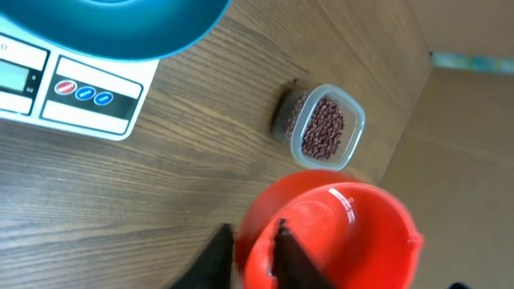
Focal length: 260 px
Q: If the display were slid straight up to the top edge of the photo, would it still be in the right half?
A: no
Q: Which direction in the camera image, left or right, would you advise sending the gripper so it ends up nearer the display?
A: left
